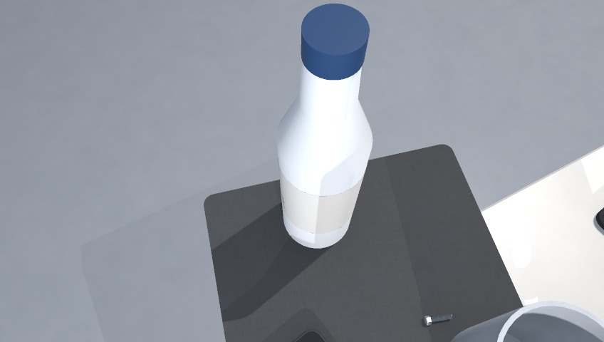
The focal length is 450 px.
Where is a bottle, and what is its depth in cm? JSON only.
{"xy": [325, 129], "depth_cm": 24.0}
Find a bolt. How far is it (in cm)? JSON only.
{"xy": [436, 318], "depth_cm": 36.0}
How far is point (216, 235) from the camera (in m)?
0.40
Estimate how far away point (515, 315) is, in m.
0.26
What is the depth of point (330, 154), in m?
0.25
